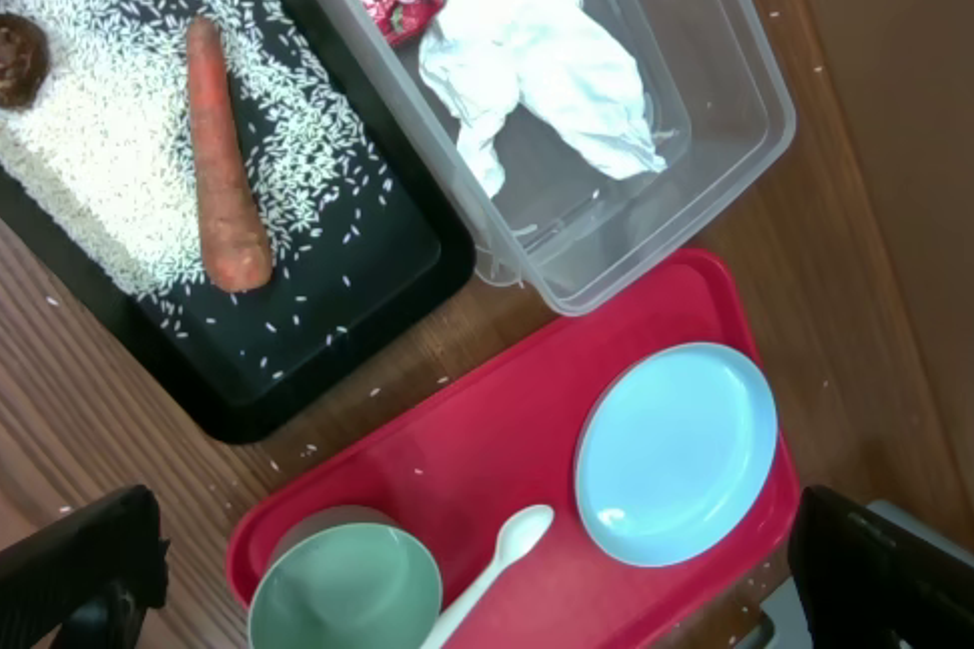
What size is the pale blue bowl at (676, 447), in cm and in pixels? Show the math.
Real size ≈ 18.7 cm
Opposite edges: (608, 554), (740, 356)
Size in pixels = √((740 - 608)² + (554 - 356)²) = 238 px
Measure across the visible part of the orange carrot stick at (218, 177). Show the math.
Real size ≈ 13.1 cm
Opposite edges: (186, 44), (245, 290)
Size in pixels = √((245 - 186)² + (290 - 44)²) = 253 px
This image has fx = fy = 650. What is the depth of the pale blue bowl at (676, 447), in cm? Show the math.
Depth = focal length · real size / size in pixels = 650 · 18.7 / 238 = 51.1 cm
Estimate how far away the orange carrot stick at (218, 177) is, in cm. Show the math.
Depth = focal length · real size / size in pixels = 650 · 13.1 / 253 = 33.7 cm
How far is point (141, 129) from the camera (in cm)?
34.5
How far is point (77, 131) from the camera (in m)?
0.335
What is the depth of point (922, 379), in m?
0.610
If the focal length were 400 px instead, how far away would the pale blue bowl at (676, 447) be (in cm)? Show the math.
Depth = focal length · real size / size in pixels = 400 · 18.7 / 238 = 31.4 cm
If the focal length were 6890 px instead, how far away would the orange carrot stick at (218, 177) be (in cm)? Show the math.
Depth = focal length · real size / size in pixels = 6890 · 13.1 / 253 = 356.8 cm
